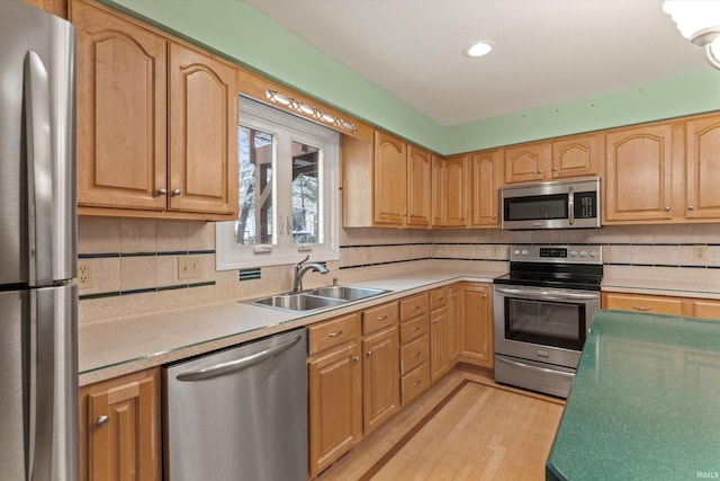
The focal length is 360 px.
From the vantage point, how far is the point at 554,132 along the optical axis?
3.01m

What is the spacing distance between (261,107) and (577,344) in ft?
8.99

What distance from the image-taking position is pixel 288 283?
2.30m

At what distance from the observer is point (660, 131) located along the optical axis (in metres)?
2.58

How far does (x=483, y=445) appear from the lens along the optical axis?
2.10 metres

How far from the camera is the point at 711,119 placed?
243 cm

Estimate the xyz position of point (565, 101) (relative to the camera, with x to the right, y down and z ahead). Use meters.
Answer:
(1.71, -1.15, 2.96)

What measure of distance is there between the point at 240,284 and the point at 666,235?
3180 mm

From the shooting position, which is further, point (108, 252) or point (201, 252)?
point (201, 252)

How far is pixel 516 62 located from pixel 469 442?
2.39 meters

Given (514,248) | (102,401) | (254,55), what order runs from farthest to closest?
(514,248) → (254,55) → (102,401)

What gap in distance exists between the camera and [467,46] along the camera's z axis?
2105 millimetres

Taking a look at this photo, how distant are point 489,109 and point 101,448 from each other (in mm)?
3352

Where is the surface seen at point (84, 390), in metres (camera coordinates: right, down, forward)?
(-0.75, 0.41, 0.97)

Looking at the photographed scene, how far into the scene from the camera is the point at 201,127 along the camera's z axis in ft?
5.03

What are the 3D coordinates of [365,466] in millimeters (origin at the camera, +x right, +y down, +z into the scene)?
(27, 1212, 1909)

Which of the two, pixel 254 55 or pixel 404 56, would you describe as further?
pixel 404 56

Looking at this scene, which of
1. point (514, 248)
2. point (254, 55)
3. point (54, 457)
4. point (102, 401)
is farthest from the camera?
point (514, 248)

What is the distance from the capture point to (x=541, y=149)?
121 inches

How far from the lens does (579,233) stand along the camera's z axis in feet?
10.2

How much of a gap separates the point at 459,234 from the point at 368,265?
1307 mm

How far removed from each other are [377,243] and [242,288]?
1.41 metres

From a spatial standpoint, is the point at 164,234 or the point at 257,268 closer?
the point at 164,234
